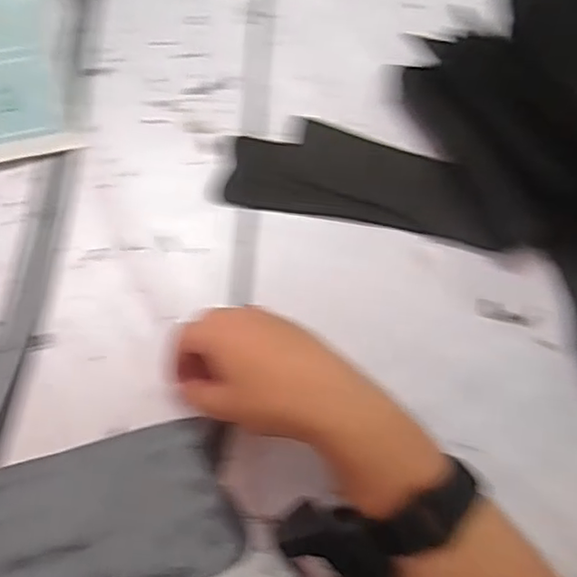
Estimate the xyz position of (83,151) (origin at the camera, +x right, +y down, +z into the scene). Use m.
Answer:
(-0.171, -0.114, 0.506)

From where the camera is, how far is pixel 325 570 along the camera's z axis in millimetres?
320

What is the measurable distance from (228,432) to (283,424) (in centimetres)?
7.1

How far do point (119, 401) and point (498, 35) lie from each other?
0.461m

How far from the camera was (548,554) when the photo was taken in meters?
0.399

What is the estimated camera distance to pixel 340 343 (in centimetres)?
45.1

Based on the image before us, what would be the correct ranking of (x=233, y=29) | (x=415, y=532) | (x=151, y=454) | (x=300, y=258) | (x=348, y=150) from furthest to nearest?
(x=233, y=29), (x=348, y=150), (x=300, y=258), (x=151, y=454), (x=415, y=532)

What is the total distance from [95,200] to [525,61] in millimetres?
387

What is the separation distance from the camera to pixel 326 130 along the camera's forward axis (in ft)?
1.832

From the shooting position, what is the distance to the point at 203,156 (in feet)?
1.714

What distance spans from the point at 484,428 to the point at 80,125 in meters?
0.389

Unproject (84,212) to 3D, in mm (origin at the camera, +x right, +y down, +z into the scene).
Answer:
(-161, -59, 477)

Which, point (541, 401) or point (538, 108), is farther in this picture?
point (538, 108)

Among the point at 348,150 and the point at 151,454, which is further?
the point at 348,150

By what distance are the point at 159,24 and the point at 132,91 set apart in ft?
0.319

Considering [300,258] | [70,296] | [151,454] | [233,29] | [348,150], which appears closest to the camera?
[151,454]

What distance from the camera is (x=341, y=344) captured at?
45.1 centimetres

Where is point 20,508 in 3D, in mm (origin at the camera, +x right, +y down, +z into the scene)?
(-166, 137, 362)

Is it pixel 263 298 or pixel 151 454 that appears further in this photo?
pixel 263 298

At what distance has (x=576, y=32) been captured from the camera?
1.921 ft

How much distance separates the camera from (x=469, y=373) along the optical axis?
0.455m

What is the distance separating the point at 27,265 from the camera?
446 mm

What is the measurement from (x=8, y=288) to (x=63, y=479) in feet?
0.489
